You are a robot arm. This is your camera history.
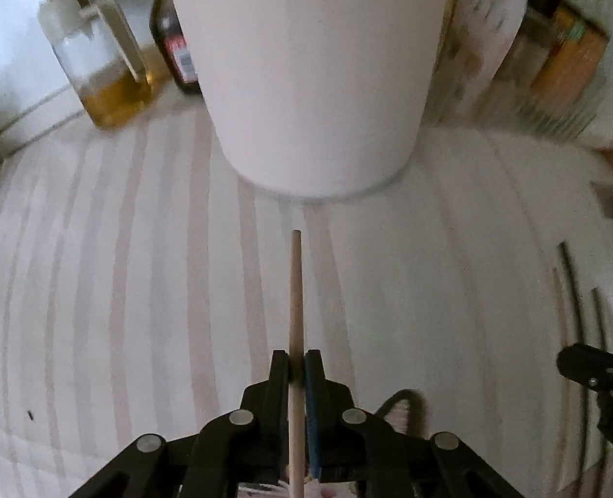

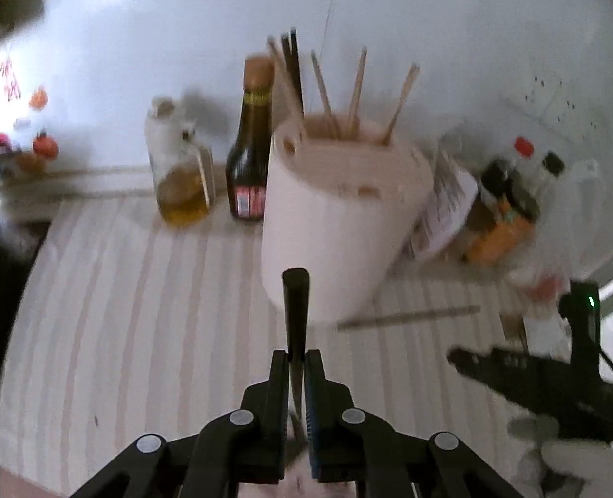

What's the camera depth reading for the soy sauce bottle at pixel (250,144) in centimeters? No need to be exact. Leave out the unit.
32
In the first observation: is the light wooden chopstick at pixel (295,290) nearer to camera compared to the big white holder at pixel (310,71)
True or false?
false
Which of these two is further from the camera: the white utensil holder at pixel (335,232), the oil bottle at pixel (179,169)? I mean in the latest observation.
oil bottle
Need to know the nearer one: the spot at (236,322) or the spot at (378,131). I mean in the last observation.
spot at (378,131)
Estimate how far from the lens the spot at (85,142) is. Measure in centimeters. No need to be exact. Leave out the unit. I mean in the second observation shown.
33
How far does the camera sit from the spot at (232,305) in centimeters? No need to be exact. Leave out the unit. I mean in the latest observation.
34
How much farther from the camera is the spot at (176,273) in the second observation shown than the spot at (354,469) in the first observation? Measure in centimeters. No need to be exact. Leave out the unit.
29
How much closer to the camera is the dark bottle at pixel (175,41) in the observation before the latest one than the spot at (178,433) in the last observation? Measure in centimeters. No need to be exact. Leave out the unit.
6
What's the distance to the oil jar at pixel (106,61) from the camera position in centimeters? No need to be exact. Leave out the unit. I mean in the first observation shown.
19
